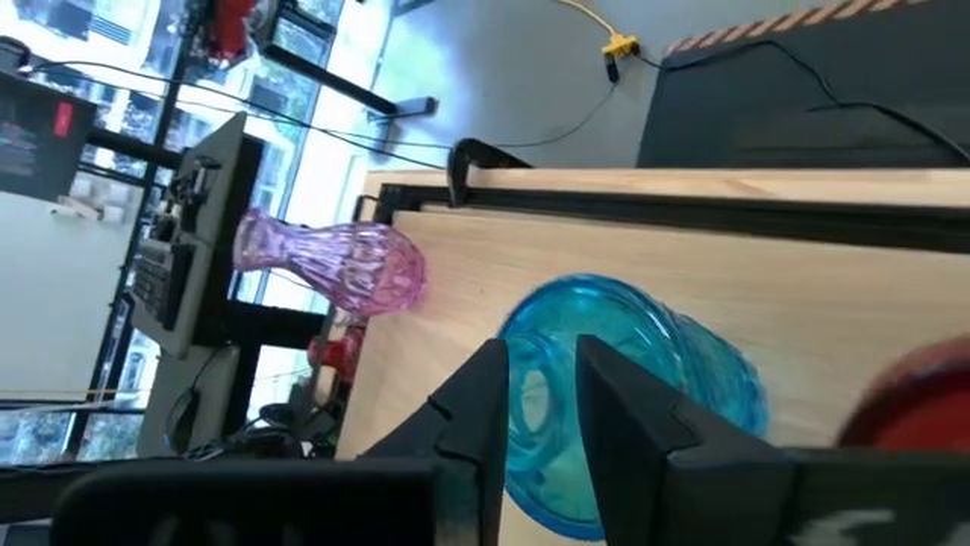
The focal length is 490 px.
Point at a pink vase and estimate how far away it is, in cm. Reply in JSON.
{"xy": [355, 260], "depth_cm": 29.4}
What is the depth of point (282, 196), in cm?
292.3
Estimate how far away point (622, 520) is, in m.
0.076
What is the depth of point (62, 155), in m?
0.892
